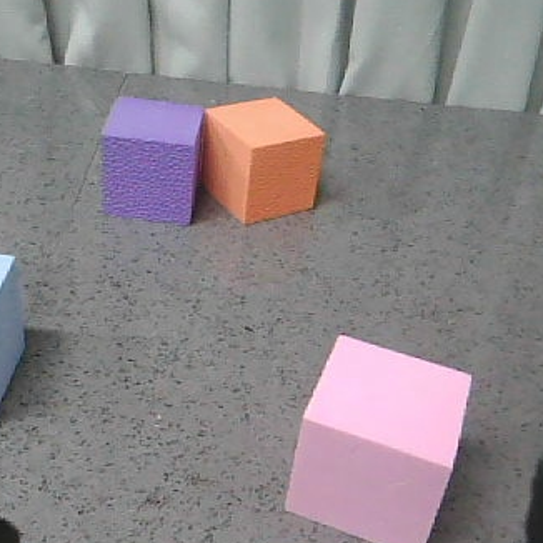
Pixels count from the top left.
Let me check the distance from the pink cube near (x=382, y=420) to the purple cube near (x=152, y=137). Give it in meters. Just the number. 0.267
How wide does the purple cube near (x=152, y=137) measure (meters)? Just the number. 0.061
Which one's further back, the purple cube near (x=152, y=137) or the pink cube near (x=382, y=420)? purple cube
